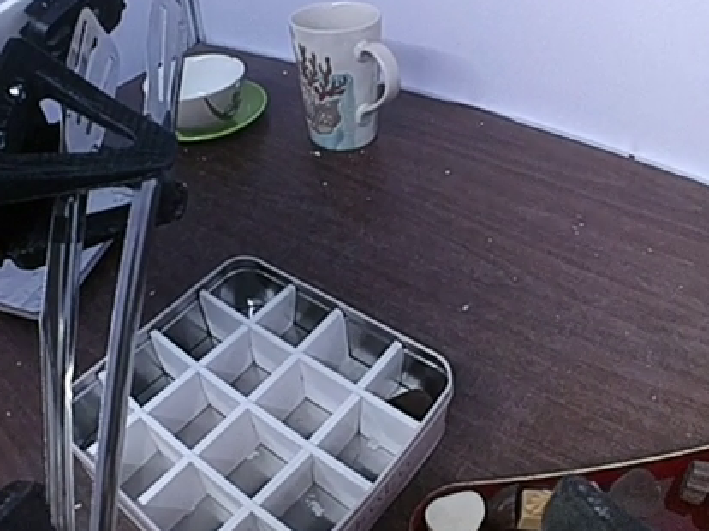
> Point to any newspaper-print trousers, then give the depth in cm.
not in the image
> Where in the image can you see any tray?
(249, 406)
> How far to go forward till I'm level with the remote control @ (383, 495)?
remote control not found
